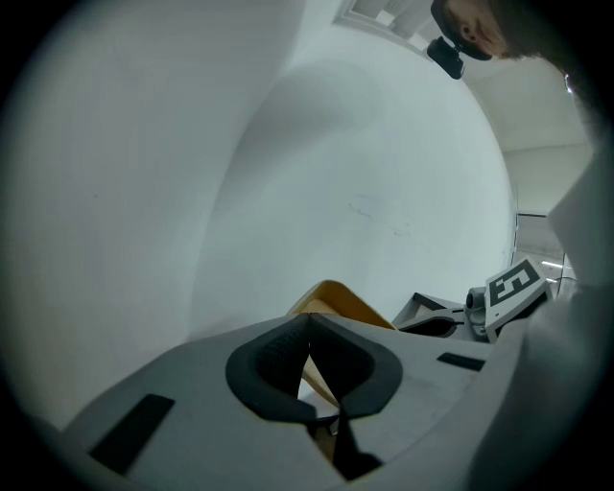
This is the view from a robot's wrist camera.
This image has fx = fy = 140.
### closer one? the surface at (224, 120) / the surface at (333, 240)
the surface at (224, 120)

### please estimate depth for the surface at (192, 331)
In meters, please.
0.243 meters

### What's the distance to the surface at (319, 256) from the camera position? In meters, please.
0.288 meters

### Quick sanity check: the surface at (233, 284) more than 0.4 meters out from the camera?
no

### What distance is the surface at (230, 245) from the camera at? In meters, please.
0.246 meters

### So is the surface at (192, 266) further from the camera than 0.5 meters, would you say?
no

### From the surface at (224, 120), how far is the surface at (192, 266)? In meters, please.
0.252 meters

